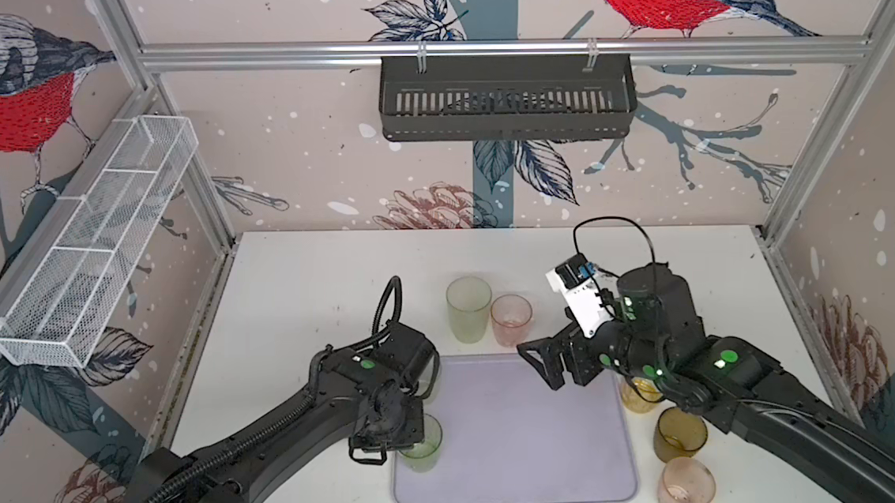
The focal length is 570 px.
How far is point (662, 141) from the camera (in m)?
1.10
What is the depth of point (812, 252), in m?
1.13
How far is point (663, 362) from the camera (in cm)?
56.7
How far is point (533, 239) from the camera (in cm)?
124.8
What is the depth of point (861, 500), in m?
0.46
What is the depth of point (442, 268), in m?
1.22
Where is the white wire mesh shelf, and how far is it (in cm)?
(50, 323), 70.3 cm
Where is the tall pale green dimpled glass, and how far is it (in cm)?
(468, 298), 98.6 cm
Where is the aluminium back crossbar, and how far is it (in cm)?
(390, 54), 94.5 cm
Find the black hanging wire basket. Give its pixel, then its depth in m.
(423, 99), 0.952 m
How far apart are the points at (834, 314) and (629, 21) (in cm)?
65.1
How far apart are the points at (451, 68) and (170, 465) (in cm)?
73.2
